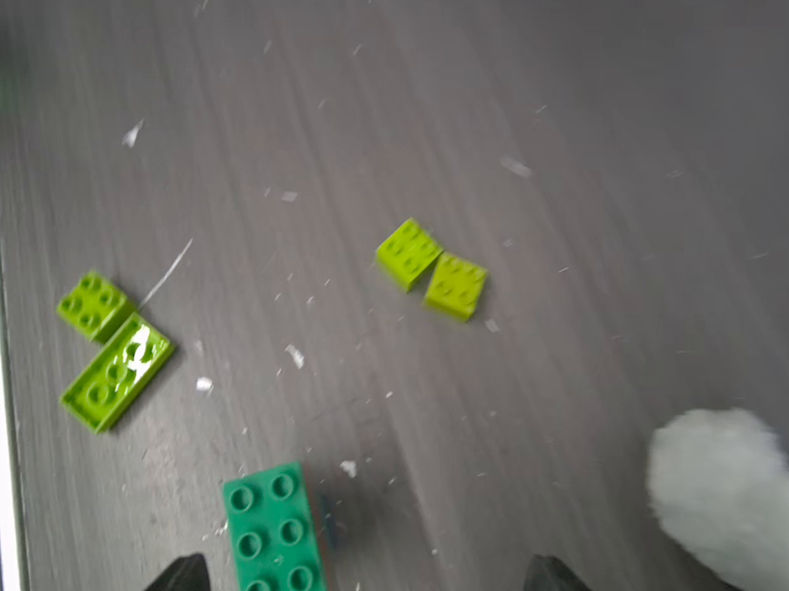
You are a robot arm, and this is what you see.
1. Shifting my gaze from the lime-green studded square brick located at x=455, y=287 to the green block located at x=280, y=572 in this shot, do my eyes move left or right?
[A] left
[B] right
[A]
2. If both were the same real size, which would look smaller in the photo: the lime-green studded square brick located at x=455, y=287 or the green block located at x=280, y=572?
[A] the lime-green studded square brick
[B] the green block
[A]
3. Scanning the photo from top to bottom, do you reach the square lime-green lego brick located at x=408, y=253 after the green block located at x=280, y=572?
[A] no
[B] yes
[A]
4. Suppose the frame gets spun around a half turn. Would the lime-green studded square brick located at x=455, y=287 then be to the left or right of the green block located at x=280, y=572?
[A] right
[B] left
[B]
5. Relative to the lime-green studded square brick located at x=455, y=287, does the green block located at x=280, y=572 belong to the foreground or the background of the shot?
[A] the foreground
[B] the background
[A]
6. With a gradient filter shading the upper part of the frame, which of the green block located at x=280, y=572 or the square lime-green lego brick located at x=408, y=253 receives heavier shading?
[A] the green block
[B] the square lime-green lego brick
[B]
